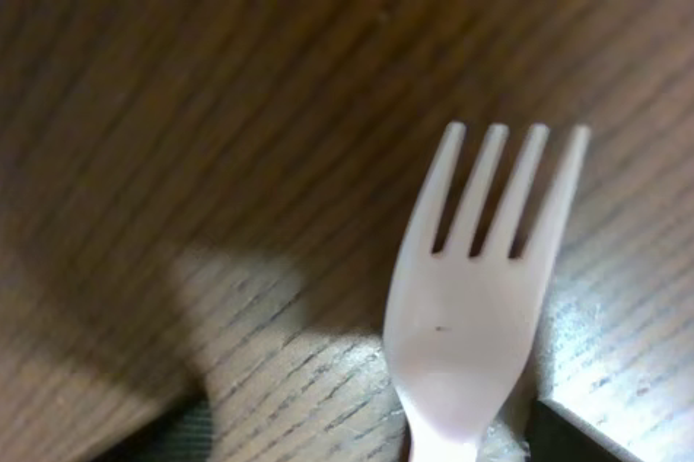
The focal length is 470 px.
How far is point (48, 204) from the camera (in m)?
0.076
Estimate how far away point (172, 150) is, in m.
0.072
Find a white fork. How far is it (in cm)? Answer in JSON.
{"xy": [465, 299], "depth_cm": 8.1}
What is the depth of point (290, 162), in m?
0.073
